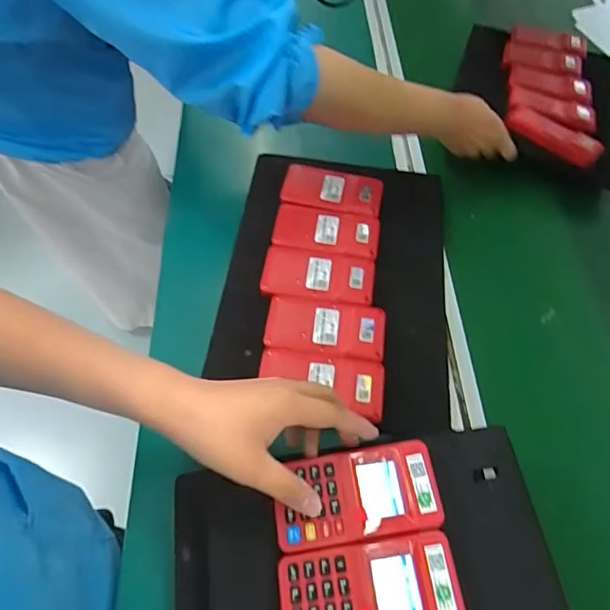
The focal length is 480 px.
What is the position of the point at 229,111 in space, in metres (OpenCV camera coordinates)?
(-0.082, -0.210, 0.510)

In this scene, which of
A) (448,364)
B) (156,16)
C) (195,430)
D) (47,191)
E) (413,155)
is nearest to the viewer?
(195,430)

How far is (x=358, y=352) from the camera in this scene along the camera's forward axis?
1.604 ft

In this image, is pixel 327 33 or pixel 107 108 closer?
pixel 327 33

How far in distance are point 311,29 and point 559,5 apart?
107.8cm

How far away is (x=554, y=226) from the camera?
0.634 meters

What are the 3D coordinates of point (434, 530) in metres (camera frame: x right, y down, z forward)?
(0.093, 0.161, 0.351)

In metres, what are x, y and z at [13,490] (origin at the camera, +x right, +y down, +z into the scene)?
(-0.202, 0.128, 0.346)

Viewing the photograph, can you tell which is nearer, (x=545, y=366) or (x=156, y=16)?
(x=156, y=16)

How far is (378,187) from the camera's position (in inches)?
22.85

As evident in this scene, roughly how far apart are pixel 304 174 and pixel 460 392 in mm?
322

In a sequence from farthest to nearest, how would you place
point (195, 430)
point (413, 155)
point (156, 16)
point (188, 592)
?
point (413, 155) → point (156, 16) → point (188, 592) → point (195, 430)

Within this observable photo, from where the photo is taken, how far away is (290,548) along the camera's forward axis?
0.358 meters

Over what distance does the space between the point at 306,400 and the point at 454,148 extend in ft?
1.315

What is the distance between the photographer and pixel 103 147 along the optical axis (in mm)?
748

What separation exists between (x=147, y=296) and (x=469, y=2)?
103.0 cm

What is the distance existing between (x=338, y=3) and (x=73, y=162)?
46.2cm

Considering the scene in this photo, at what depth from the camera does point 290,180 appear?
59.7 centimetres

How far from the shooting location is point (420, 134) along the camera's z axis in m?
0.569

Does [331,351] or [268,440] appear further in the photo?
[331,351]

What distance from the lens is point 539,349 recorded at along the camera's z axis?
729 millimetres

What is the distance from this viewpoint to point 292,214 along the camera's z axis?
1.887ft

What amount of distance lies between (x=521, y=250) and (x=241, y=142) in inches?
17.14
